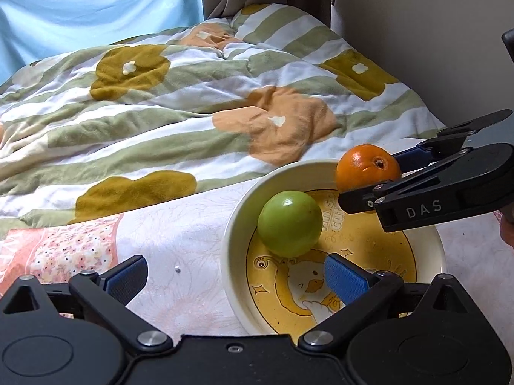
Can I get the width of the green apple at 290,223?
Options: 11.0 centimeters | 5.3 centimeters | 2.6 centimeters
5.3 centimeters
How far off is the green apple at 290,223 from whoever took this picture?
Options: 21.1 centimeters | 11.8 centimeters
21.1 centimeters
